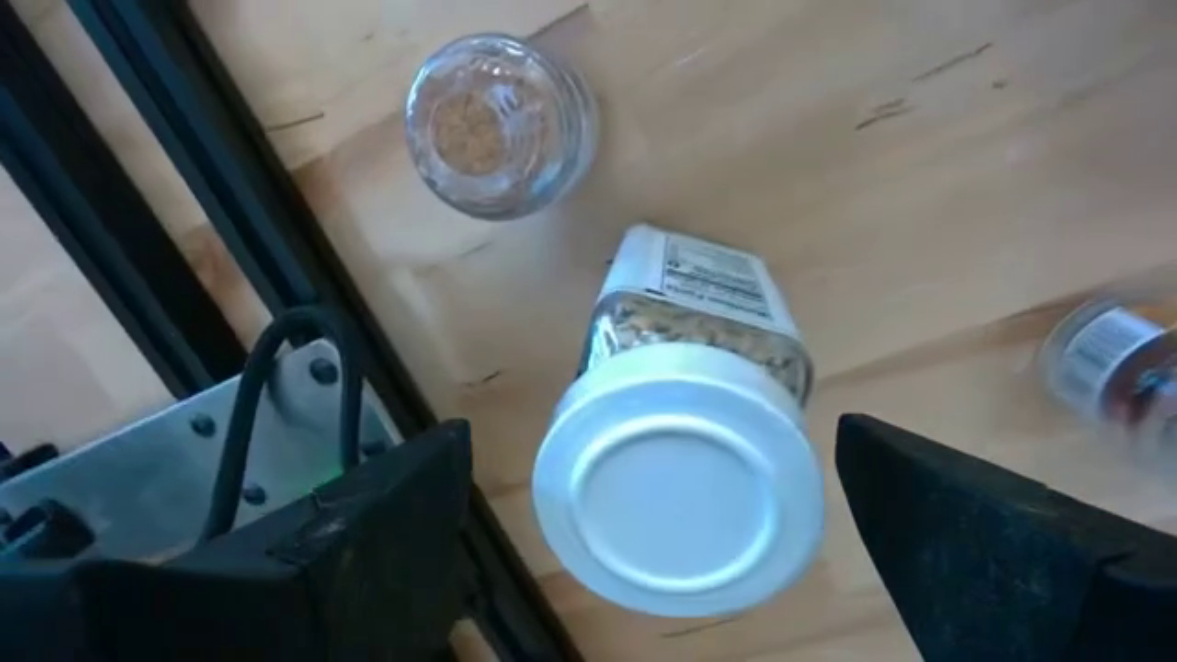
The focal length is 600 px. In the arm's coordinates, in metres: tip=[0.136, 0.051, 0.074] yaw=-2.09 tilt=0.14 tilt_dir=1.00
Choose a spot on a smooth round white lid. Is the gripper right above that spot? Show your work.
Smooth round white lid: at (679, 482)
Spot straight below the gripper: (647, 439)
Error right in the picture ≈ 0.005 m
Error up in the picture ≈ 0.007 m (measured parallel to the ground, though from here the point appears below the landing spot)
Picture right, in the arm's axes = (cos(yaw), sin(yaw)) = (cos(-2.09), sin(-2.09)) = (-0.496, -0.868)
Picture up, in the arm's axes = (-sin(yaw), cos(yaw)) = (0.868, -0.496)
Move = error right * picture right + error up * picture up = 0.005 * (-0.496, -0.868) + 0.007 * (0.868, -0.496) = (0.004, -0.008) m
Goal = tip + move = (0.136, 0.051) + (0.004, -0.008) = (0.140, 0.043) m
Distance to move = sqrt(0.004^2 + (-0.008)^2) = 0.009 m
Lined up (within 0.02 m)? 0.009 < 0.02, so yes
